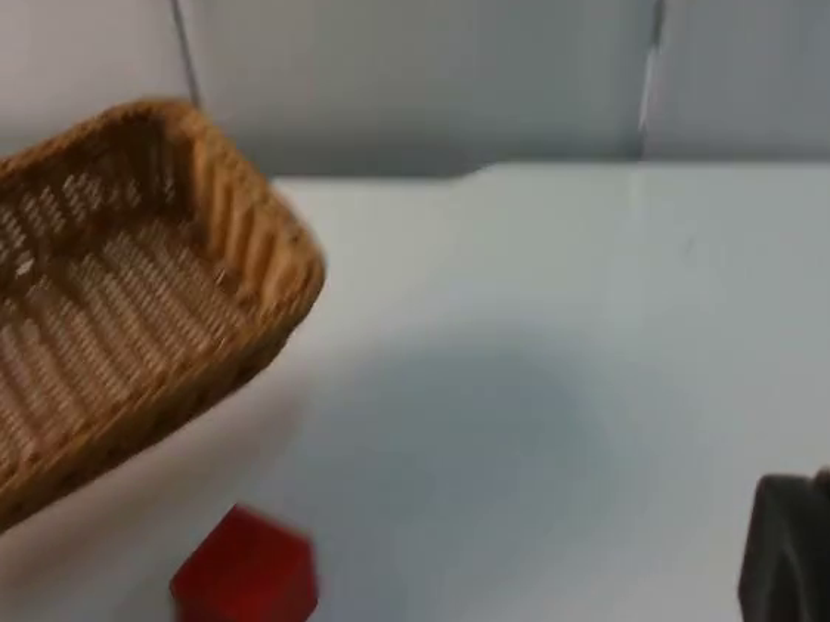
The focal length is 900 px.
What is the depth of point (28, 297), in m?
0.539
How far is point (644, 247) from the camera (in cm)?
73.2
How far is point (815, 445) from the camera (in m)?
0.570
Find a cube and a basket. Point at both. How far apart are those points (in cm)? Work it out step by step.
Cube: at (245, 571), depth ≈ 44.0 cm
Basket: at (133, 284), depth ≈ 54.6 cm
Offset across the image ≈ 16.9 cm
Depth offset = 54.6 - 44.0 = 10.6 cm
Distance = sqrt(offset across the image^2 + depth offset^2) = sqrt(16.9^2 + 10.6^2) = 19.9 cm
